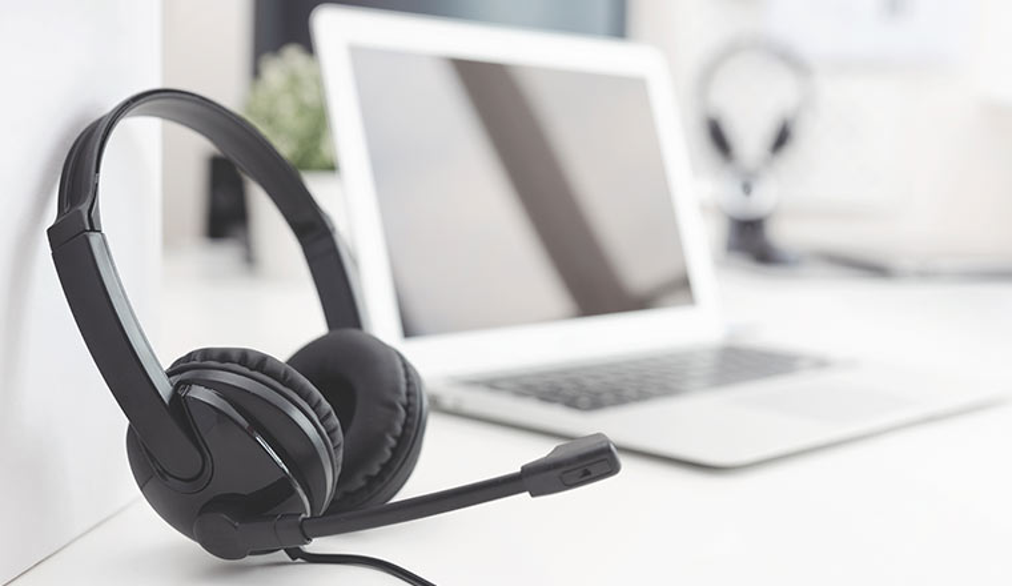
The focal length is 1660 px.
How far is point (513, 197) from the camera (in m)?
1.09
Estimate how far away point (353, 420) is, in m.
0.76
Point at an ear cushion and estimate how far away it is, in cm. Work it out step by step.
Position in the image: (368, 412)
Edge pixels: (348, 329), (389, 498)
Size in pixels = √((389 - 348)² + (498 - 329)²) = 174 px
Physical size ≈ 8.0 cm
Distance = focal length · physical size / size in pixels = 1660 · 8.0 / 174 = 76.3 cm
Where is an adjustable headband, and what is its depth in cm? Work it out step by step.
Position in the image: (109, 292)
Edge pixels: (131, 425), (221, 108)
Size in pixels = √((221 - 131)² + (425 - 108)²) = 330 px
Physical size ≈ 13.7 cm
Distance = focal length · physical size / size in pixels = 1660 · 13.7 / 330 = 68.9 cm
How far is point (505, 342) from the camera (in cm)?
104.2
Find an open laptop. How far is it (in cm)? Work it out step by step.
Position in the image: (562, 247)
Edge pixels: (312, 23), (823, 444)
Size in pixels = √((823 - 312)² + (444 - 23)²) = 662 px
Physical size ≈ 42.4 cm
Distance = focal length · physical size / size in pixels = 1660 · 42.4 / 662 = 106.3 cm
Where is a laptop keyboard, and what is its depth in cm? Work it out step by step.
Position in the image: (649, 376)
Edge pixels: (468, 381), (827, 362)
Size in pixels = √((827 - 468)² + (381 - 362)²) = 360 px
Physical size ≈ 22.1 cm
Distance = focal length · physical size / size in pixels = 1660 · 22.1 / 360 = 101.9 cm
